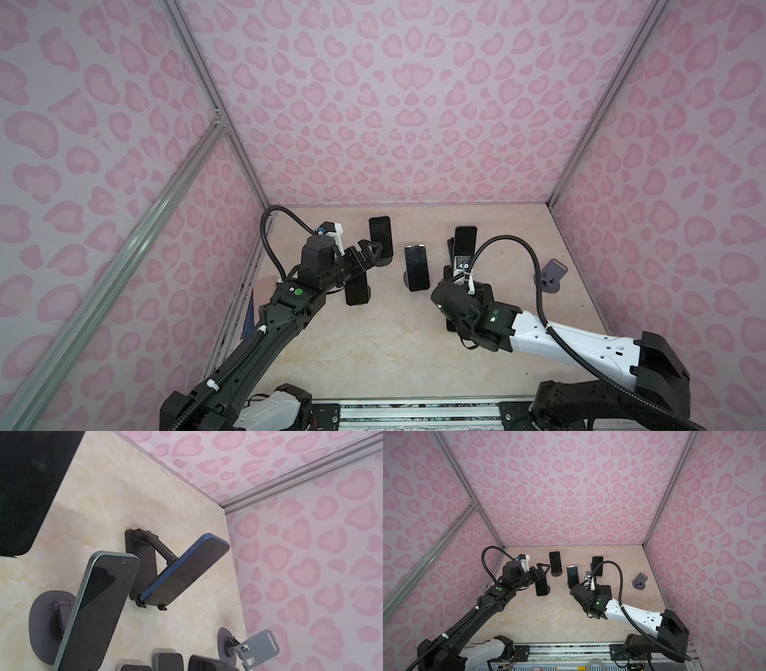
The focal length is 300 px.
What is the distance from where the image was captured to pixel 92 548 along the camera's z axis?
1.380ft

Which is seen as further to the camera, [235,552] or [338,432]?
[235,552]

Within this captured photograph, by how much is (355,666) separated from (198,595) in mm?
376

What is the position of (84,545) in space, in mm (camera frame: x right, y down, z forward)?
(-157, -7, 409)

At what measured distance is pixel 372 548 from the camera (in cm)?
76.7

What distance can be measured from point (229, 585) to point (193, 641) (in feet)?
0.802

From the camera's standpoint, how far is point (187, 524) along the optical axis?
2.269ft

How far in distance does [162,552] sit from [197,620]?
0.199 metres

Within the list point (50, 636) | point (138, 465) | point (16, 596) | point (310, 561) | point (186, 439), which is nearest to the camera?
point (16, 596)

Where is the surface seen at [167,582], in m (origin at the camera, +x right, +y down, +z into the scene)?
(-0.039, 0.044, 0.445)

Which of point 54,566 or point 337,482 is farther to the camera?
point 337,482

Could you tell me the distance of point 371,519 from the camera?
2.549 ft

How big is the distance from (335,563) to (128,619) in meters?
0.555

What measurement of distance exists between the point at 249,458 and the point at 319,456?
17.6 cm

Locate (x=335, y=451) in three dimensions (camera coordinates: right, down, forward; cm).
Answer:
(33.5, -22.7, 81.2)

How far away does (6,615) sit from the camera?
0.939 feet

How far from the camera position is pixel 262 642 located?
64.5cm

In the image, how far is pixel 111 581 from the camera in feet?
0.984

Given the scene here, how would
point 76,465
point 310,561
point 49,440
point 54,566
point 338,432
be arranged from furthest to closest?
point 310,561 → point 338,432 → point 76,465 → point 54,566 → point 49,440

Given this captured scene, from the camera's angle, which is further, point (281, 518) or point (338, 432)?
point (281, 518)

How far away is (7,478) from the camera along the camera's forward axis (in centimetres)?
21.4

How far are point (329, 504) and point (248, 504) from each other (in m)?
0.196

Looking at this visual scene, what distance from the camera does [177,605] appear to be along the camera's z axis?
574 millimetres
